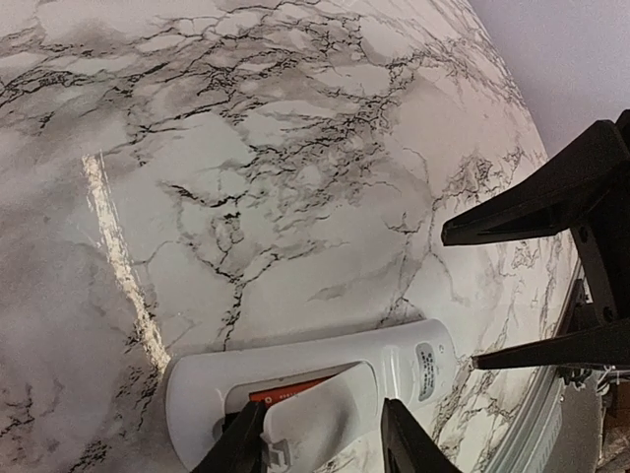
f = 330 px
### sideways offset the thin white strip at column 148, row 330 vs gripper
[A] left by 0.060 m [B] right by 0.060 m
A

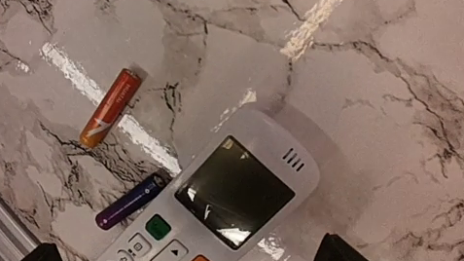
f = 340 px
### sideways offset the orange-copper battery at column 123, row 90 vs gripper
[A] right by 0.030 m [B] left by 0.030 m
B

